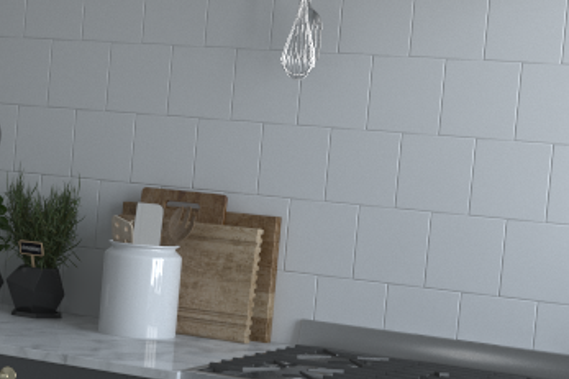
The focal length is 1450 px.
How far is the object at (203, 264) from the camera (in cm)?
340.9
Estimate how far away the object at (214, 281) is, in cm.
336.0
